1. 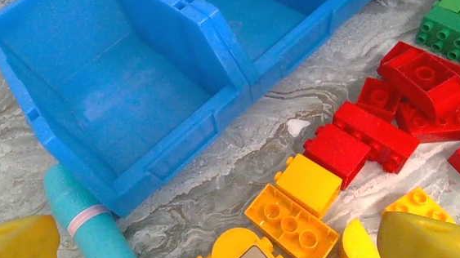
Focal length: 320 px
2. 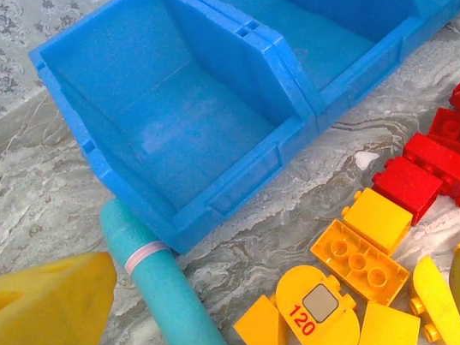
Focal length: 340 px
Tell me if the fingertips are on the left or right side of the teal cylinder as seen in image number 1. right
